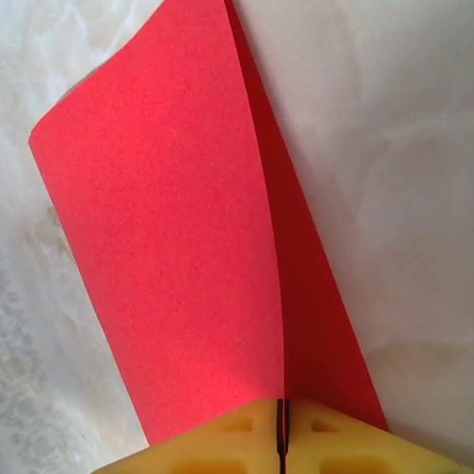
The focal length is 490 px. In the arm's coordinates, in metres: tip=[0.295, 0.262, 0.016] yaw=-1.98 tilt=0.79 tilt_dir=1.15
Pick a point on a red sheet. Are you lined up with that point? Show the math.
Red sheet: at (171, 248)
Where the gripper would land if lowered straight down: (305, 409)
Gap right in the picture ~ -0.037 m
Gap up in the picture ~ 0.024 m
Picture right, in the arm's axes = (cos(yaw), sin(yaw)) = (cos(-1.98), sin(-1.98)) = (-0.398, -0.917)
Picture up, in the arm's axes = (-sin(yaw), cos(yaw)) = (0.917, -0.398)
Move = gap right * picture right + gap up * picture up = -0.037 * (-0.398, -0.917) + 0.024 * (0.917, -0.398) = (0.037, 0.024) m
New position = tip + move = (0.295, 0.262) + (0.037, 0.024) = (0.332, 0.286) m
Distance to move = sqrt(0.037**2 + 0.024**2) = 0.044 m
Lined up (within 0.02 m)? 0.044 >= 0.02, so no
